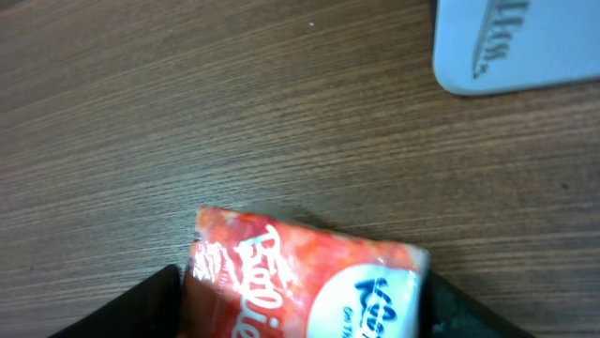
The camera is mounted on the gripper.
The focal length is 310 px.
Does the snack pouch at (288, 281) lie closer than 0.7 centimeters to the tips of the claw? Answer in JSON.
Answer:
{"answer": false}
